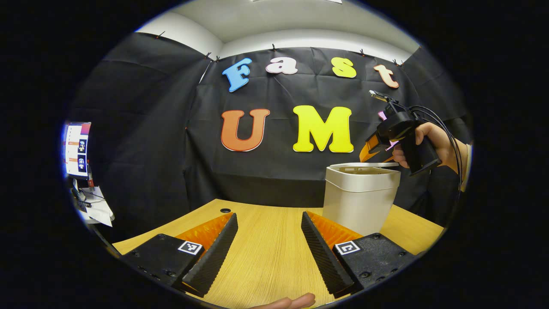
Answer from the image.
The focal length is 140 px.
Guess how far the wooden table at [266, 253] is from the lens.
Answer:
30.4 centimetres
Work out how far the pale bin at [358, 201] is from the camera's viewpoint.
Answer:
26.4 centimetres
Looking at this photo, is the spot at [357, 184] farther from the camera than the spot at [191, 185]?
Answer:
no
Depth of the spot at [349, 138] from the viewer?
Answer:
71.7 centimetres
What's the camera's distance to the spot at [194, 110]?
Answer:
90.0 centimetres
